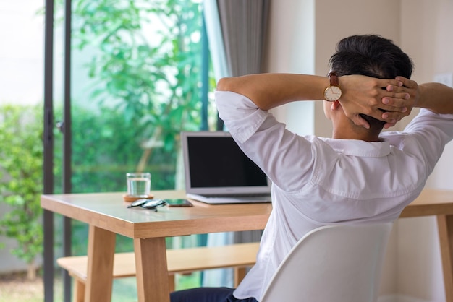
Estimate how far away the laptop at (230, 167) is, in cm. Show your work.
Opposite edges: (184, 176), (267, 177)
True size across the view ≈ 33.1 cm
Size in the image = √((267 - 184)² + (177 - 176)²) = 83 px
Focal length ≈ 590 px
Depth = focal length · true size / size in the image = 590 · 33.1 / 83 = 235.3 cm
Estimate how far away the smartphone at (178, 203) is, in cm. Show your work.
Opposite edges: (166, 202), (191, 202)
True size across the view ≈ 8.4 cm
Size in the image = 191 - 166 = 25 px
Depth = focal length · true size / size in the image = 590 · 8.4 / 25 = 198.2 cm
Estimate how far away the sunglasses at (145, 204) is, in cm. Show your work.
Opposite edges: (131, 203), (166, 205)
True size across the view ≈ 10.9 cm
Size in the image = √((166 - 131)² + (205 - 203)²) = 35 px
Depth = focal length · true size / size in the image = 590 · 10.9 / 35 = 183.7 cm
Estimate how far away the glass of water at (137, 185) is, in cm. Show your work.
Opposite edges: (138, 172), (138, 197)
True size across the view ≈ 8.9 cm
Size in the image = 197 - 172 = 25 px
Depth = focal length · true size / size in the image = 590 · 8.9 / 25 = 210.0 cm
